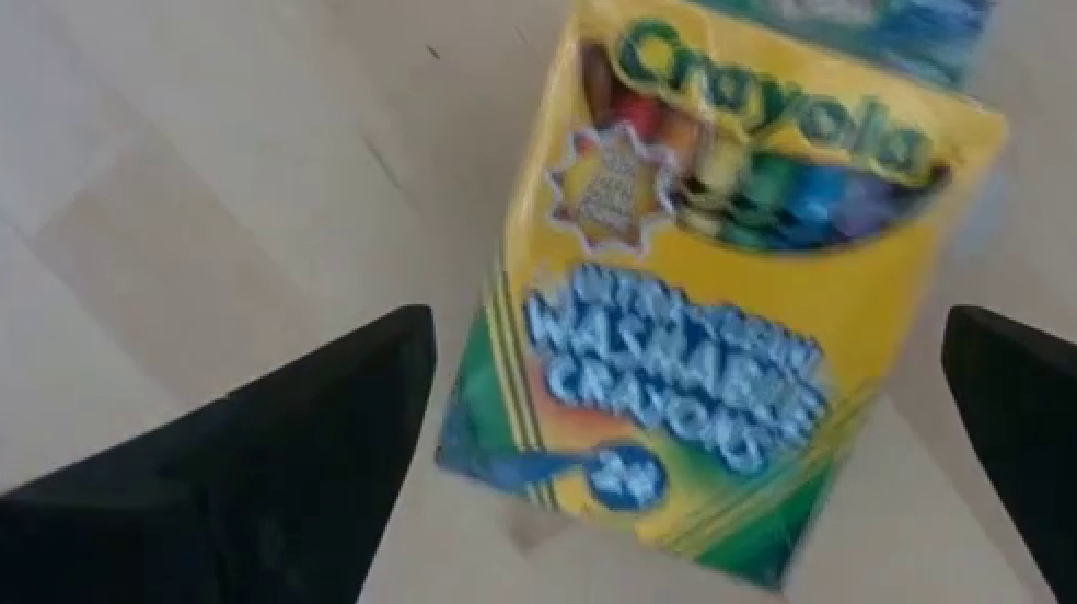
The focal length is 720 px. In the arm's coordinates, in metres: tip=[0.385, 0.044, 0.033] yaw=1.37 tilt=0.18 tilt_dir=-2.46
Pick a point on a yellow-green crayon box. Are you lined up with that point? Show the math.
Yellow-green crayon box: pixel (725, 254)
Where the gripper would land: (700, 305)
Error right in the picture ≈ 0.004 m
Error up in the picture ≈ 0.009 m
Picture right, in the arm's axes = (cos(yaw), sin(yaw)) = (cos(1.37), sin(1.37)) = (0.199, 0.980)
Picture up, in the arm's axes = (-sin(yaw), cos(yaw)) = (-0.980, 0.199)
Move = error right * picture right + error up * picture up = 0.004 * (0.199, 0.980) + 0.009 * (-0.980, 0.199) = (-0.008, 0.006) m
Target = tip + move = (0.385, 0.044) + (-0.008, 0.006) = (0.377, 0.050) m
Distance to move = sqrt((-0.008)^2 + 0.006^2) = 0.010 m
Lined up (within 0.02 m)? 0.010 < 0.02, so yes
